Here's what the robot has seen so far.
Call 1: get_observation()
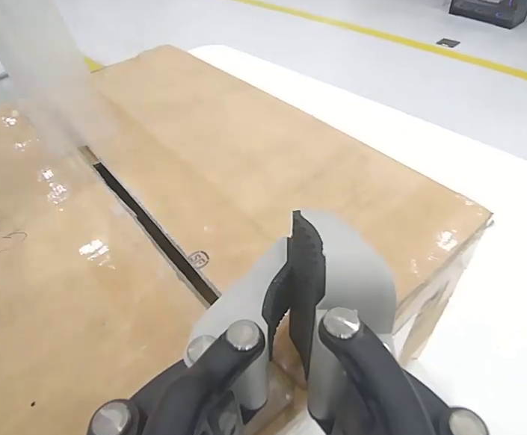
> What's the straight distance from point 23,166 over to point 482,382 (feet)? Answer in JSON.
{"answer_ft": 1.1}
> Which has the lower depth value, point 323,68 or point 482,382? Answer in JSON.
{"answer": "point 482,382"}
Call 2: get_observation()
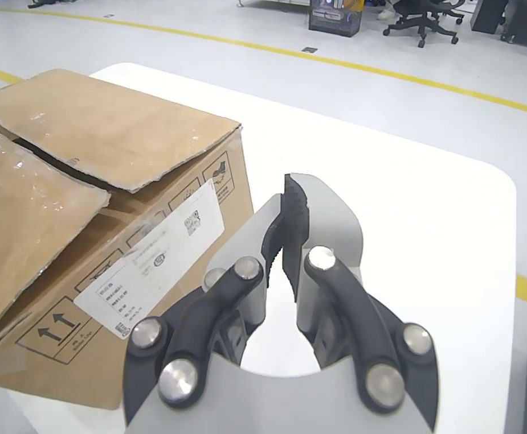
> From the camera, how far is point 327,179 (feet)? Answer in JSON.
{"answer_ft": 1.4}
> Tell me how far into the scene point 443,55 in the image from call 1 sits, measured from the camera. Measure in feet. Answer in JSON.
{"answer_ft": 6.8}
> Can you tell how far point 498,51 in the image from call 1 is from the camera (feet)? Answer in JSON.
{"answer_ft": 6.7}
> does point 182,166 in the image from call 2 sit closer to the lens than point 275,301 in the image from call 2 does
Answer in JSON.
{"answer": true}
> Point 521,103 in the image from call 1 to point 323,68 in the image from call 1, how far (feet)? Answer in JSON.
{"answer_ft": 3.5}
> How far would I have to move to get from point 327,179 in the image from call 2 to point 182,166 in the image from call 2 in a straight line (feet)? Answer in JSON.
{"answer_ft": 0.9}
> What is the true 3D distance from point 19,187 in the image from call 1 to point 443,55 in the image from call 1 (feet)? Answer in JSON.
{"answer_ft": 7.9}
